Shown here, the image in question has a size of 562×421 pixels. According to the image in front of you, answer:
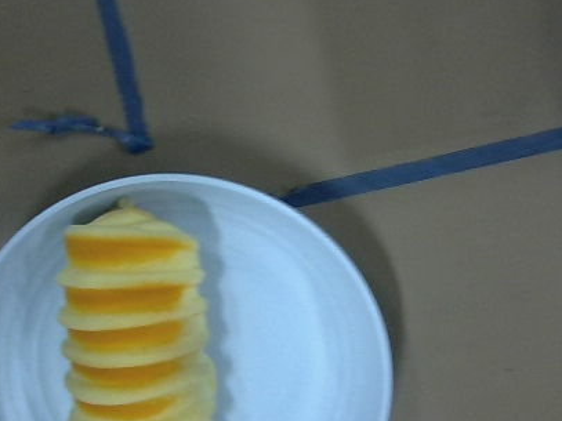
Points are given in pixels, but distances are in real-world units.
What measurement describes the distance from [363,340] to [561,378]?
0.107 meters

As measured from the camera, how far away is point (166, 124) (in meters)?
0.298

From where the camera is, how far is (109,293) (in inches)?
10.49

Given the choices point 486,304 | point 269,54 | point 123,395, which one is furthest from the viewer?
point 486,304

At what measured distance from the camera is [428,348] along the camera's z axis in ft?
1.047

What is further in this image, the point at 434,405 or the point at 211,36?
the point at 434,405

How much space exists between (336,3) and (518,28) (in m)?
0.082

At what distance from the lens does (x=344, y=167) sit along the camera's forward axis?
0.988 ft

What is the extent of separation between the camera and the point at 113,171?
30.2cm

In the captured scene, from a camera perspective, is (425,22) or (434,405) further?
(434,405)

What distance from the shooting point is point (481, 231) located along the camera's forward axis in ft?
1.006

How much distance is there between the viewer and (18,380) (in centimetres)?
31.2

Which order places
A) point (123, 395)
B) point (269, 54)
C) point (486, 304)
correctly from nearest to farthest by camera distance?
point (123, 395)
point (269, 54)
point (486, 304)

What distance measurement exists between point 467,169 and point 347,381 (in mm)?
117

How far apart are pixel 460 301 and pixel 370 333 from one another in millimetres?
51

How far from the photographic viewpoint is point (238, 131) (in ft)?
0.979

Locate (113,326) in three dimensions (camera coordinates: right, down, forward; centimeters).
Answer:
(-6.9, 4.8, 26.6)

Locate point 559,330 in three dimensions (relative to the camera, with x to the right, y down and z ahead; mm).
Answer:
(138, 59, 316)

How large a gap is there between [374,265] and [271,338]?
6.2cm

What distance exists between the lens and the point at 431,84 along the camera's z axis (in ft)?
0.963

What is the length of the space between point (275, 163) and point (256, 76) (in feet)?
0.133

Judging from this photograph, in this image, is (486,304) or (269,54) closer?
(269,54)

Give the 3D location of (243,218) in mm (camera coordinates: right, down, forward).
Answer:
(-17, 4, 296)
